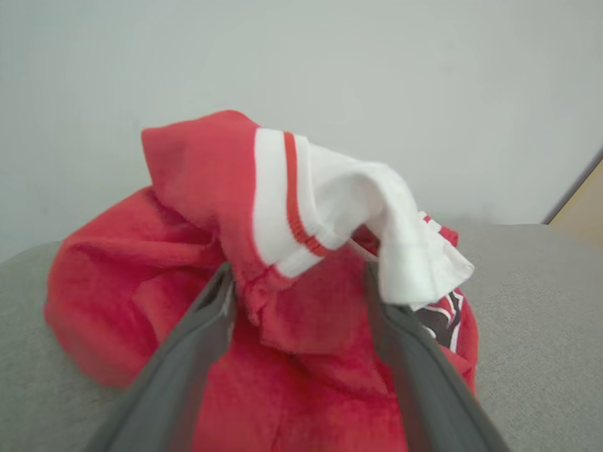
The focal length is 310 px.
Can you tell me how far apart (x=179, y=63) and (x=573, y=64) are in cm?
67.8

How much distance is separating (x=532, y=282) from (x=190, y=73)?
0.419 meters

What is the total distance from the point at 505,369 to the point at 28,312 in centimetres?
30.1

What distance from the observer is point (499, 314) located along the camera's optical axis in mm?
247

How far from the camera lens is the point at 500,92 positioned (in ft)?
1.703

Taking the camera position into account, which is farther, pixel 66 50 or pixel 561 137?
pixel 561 137

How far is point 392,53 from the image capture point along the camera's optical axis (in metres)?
0.402

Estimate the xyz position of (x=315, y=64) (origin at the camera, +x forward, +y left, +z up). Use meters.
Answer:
(0.371, -0.015, 0.189)

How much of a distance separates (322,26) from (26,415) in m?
0.405

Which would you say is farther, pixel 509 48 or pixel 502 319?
pixel 509 48

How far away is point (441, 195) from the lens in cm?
62.6

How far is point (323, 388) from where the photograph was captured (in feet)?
0.389

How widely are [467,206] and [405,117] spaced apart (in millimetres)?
332

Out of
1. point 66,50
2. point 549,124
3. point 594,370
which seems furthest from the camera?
point 549,124

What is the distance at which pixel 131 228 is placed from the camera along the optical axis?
129 millimetres

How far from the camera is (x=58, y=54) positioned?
27.2 cm

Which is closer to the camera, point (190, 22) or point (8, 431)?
point (8, 431)

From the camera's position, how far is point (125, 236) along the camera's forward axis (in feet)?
0.422

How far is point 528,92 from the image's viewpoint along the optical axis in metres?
0.546

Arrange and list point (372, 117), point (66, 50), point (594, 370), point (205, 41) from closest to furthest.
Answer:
point (594, 370) → point (66, 50) → point (205, 41) → point (372, 117)

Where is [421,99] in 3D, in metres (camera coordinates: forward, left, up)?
(0.463, -0.177, 0.187)

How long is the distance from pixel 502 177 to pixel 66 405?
81.0 centimetres

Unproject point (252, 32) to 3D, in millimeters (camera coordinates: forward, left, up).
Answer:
(326, 51, 198)
